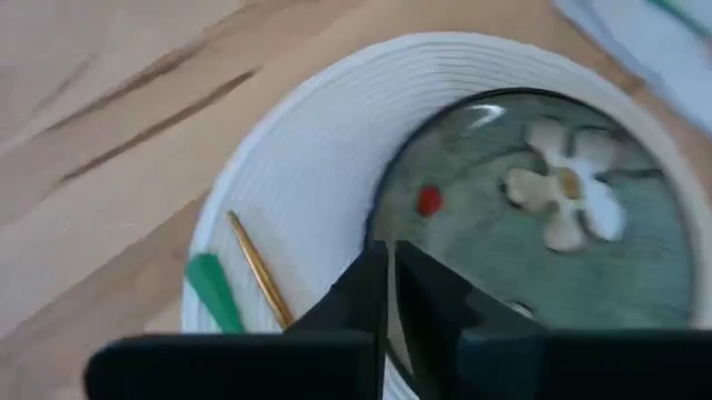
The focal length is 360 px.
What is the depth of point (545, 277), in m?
0.230
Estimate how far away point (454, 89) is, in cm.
24.6
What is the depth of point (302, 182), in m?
0.229
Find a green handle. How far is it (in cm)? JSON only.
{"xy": [204, 270], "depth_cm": 21.4}
